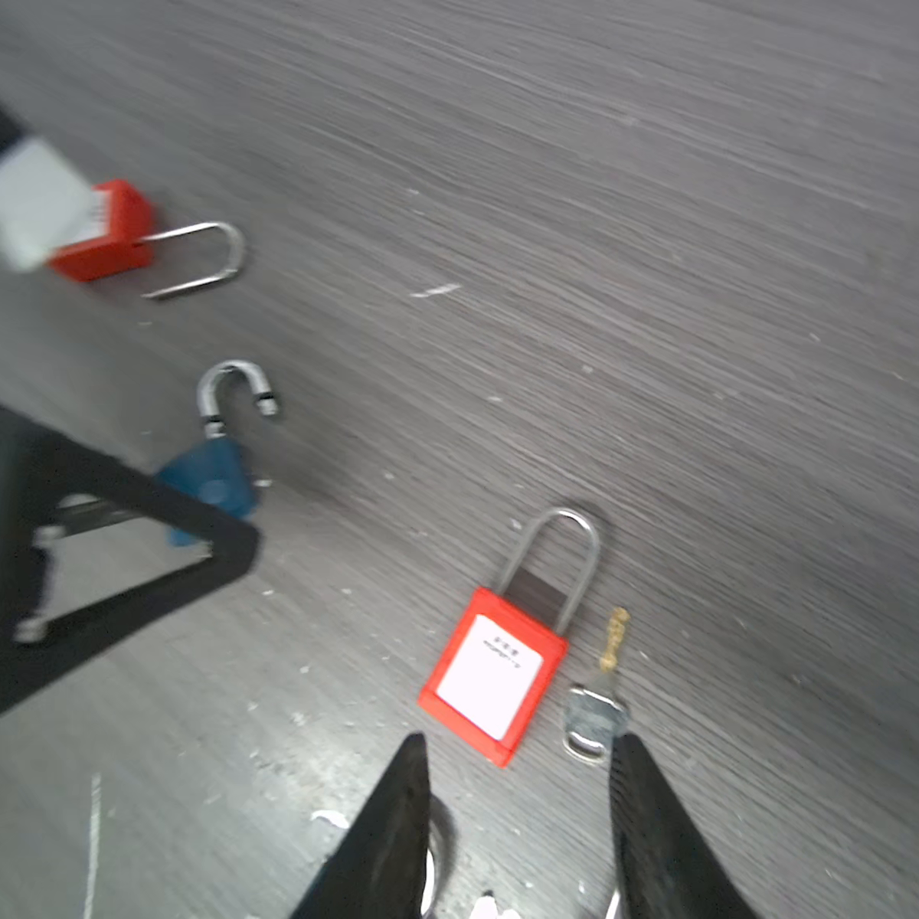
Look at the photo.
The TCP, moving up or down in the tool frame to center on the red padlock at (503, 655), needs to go 0.053 meters down.
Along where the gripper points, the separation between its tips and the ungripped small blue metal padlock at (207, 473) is 0.142 meters.
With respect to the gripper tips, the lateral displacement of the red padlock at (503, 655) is 0.006 meters left.
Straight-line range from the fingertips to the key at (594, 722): 0.109 meters.
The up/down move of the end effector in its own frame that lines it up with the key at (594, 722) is 0.079 meters down.
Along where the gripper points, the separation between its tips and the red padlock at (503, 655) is 0.074 meters.
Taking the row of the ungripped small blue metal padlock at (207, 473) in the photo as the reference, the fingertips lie below it.
